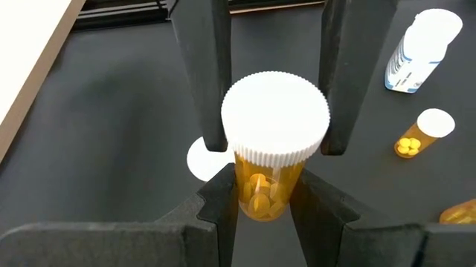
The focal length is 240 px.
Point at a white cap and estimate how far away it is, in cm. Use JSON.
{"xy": [275, 107], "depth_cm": 6.0}
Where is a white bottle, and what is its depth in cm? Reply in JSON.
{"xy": [433, 30], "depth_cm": 23.5}
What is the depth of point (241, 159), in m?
0.069
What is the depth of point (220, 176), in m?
0.090
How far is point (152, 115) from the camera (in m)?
0.335
